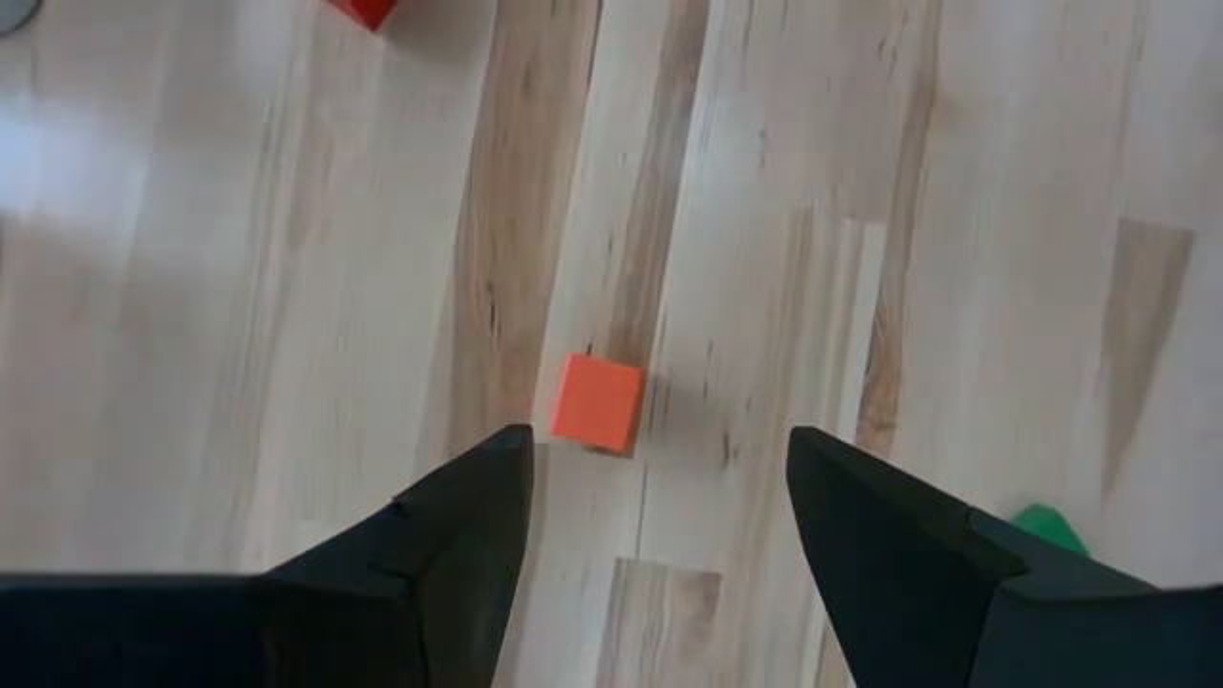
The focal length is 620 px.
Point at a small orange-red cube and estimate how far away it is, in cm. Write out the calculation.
Pixel: (597, 400)
Edges: (588, 445), (609, 360)
Apparent span = sqrt((609 - 588)**2 + (445 - 360)**2) = 88 px
Real span ~ 3.2 cm
Depth = focal length * real span / apparent span = 620 * 3.2 / 88 = 22.5 cm
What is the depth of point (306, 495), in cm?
25.3
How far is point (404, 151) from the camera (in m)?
0.26
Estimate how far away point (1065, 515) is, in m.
0.25
